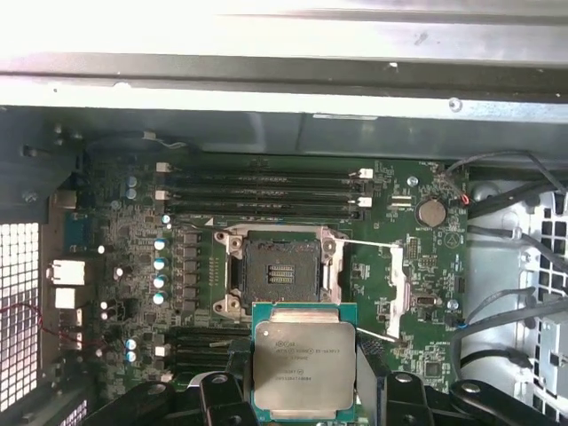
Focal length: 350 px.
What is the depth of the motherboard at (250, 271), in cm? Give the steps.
Physical size ≈ 28.5 cm
Edges: (102, 276), (465, 266)
Size in pixels = √((465 − 102)² + (276 − 266)²) = 363 px
Distance = focal length × physical size ÷ size in pixels = 350 × 28.5 ÷ 363 = 27.5 cm
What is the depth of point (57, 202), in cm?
24.8
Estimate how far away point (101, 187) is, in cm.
27.3
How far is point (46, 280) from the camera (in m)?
0.243
